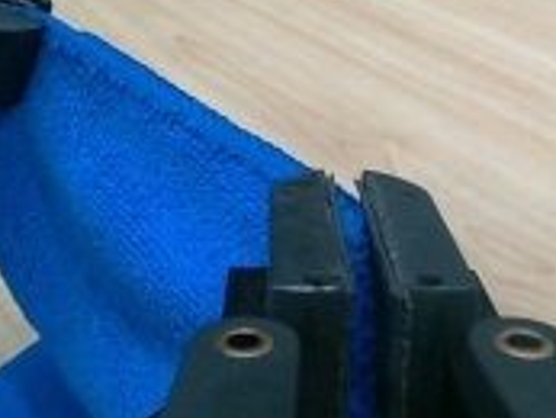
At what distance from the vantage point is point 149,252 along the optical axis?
127 millimetres

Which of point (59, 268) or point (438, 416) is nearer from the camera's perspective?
point (438, 416)

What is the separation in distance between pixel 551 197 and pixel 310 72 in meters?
0.132

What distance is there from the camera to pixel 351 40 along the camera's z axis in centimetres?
36.4

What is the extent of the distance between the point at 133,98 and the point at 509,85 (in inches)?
9.45

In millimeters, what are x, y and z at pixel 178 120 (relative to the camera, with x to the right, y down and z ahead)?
(-18, -16, 129)

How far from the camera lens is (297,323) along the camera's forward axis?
0.068m

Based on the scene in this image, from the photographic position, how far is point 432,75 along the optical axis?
339 millimetres

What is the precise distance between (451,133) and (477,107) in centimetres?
2.2

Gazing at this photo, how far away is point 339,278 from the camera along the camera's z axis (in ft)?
0.226

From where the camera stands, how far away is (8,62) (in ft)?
0.466

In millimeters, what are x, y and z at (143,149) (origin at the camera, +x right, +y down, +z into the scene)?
(-26, -12, 136)

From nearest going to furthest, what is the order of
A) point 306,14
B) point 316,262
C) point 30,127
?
point 316,262
point 30,127
point 306,14

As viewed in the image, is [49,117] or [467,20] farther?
[467,20]

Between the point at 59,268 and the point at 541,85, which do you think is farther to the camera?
the point at 541,85

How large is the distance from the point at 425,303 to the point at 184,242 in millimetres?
63

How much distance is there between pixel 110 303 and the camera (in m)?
0.139

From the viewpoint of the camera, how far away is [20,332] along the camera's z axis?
255mm

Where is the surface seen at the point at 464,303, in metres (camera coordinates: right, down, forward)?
(0.018, 0.009, 0.068)

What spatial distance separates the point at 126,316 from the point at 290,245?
0.222 feet

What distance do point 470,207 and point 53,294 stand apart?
17.8 centimetres

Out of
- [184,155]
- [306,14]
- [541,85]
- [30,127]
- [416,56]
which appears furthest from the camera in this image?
[306,14]

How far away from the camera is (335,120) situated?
0.321 meters
